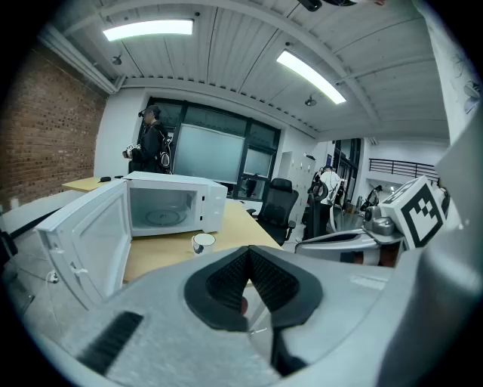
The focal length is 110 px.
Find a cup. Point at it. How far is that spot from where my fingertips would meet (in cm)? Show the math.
Where the fingertips would meet: at (250, 246), depth ≈ 11.0 cm
Cup: at (202, 243), depth ≈ 35.0 cm
Ahead = object depth - fingertip depth = 35.0 - 11.0 = 24.0 cm
Right of the fingertips ≈ -14.0 cm
Down from the fingertips ≈ 11.1 cm
Total distance = sqrt(ahead^2 + right^2 + down^2) = sqrt(24.0^2 + (-14.0)^2 + 11.1^2) = 29.9 cm
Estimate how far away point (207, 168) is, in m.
2.269
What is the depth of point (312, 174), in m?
2.610
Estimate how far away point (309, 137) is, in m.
2.637
